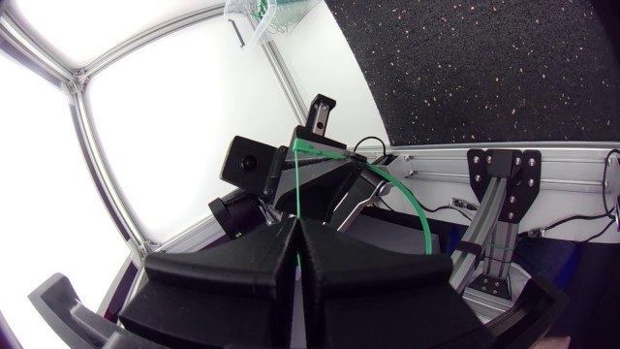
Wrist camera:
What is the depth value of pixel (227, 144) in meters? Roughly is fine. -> Around 0.74 m
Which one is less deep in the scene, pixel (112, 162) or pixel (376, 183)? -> Pixel (376, 183)
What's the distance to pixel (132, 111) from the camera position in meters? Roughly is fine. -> Around 0.58 m
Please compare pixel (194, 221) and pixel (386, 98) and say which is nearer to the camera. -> Pixel (386, 98)
